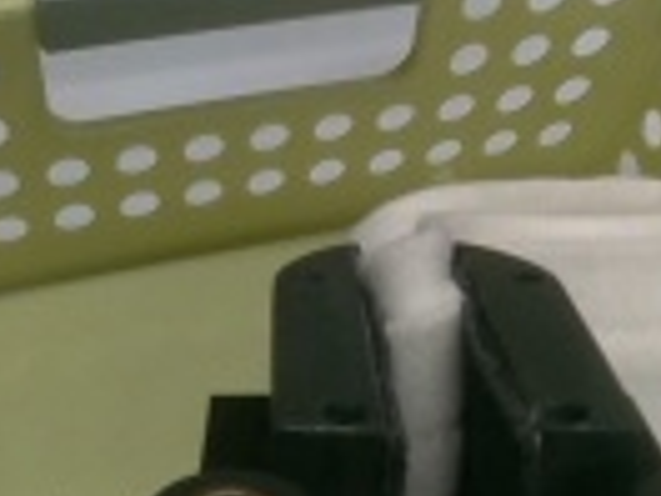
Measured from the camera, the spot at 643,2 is 24.3 cm away.
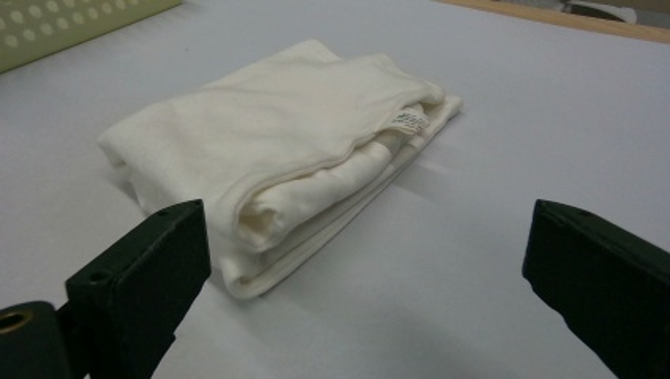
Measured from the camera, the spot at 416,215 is 17.2 cm away.
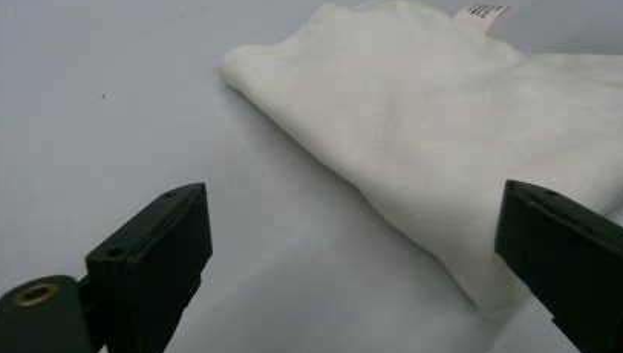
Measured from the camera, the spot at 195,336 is 12.0 cm away.
